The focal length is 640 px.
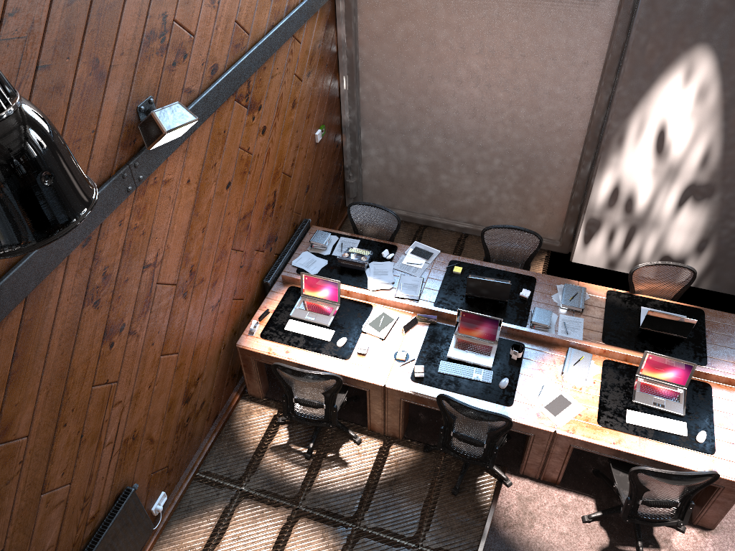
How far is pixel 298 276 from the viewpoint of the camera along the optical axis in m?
6.03

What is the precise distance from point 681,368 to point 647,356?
10.4 inches

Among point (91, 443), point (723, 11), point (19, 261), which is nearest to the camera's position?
point (19, 261)

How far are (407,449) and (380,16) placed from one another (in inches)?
164

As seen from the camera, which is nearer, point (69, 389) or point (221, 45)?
point (69, 389)

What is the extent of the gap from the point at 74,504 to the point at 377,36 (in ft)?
16.3

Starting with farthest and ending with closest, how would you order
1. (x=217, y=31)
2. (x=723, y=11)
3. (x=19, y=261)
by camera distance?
(x=723, y=11), (x=217, y=31), (x=19, y=261)

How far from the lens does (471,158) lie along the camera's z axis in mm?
7062

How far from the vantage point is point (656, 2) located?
16.8 feet

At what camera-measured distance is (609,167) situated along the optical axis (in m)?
6.23

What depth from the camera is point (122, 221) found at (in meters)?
3.88

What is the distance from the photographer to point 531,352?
5.43 m

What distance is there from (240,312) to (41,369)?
236 centimetres

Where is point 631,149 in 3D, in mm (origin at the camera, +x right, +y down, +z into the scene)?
(2504, -1192, 6025)

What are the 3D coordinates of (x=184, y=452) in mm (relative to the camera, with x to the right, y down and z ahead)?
(-1527, 1479, 5321)

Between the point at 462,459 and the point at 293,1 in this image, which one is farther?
the point at 293,1

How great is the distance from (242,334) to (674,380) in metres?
3.61

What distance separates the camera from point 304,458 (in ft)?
18.3

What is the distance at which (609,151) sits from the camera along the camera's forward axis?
611cm

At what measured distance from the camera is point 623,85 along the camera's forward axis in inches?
223

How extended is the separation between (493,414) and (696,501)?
1.96 meters

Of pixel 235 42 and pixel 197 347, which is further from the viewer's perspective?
pixel 197 347

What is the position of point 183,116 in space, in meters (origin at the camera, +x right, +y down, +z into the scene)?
(-1.11, -0.96, 3.85)
